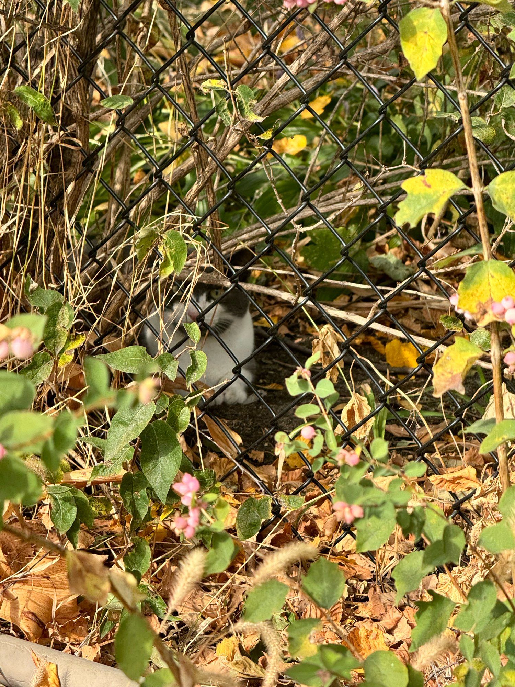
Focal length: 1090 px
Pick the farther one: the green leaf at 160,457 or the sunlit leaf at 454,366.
green leaf
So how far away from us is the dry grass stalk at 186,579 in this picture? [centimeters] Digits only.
78.5
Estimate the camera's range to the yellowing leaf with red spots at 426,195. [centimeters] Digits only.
77.7
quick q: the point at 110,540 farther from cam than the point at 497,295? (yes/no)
yes
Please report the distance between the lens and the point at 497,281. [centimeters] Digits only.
79.2
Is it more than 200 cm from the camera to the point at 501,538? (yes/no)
no
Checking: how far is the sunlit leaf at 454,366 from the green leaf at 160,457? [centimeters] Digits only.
32.3
